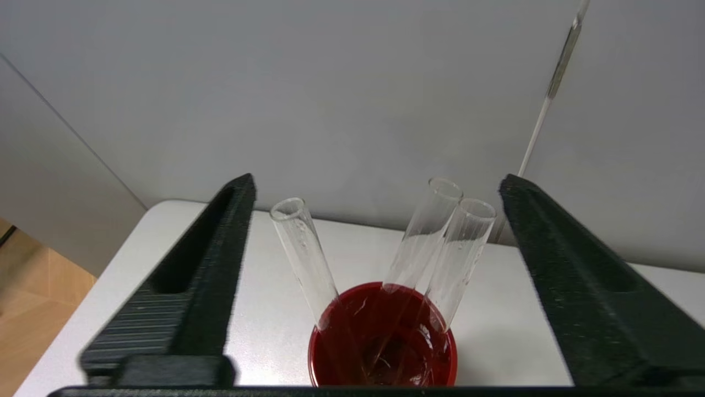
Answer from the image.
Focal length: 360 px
distance from camera to the red cup at (x=383, y=337)? -> 9.7 inches
Could you work out the distance between the surface at (x=480, y=312) and the red cup at (x=383, y=337)? -> 3.9 inches
From this vantage point, how far off is the surface at (x=30, y=272)? -> 55.0 inches
Does the surface at (x=480, y=312) lie farther from the camera than the surface at (x=164, y=276)? -> yes
please estimate depth for the surface at (x=670, y=337) -> 2.6 inches
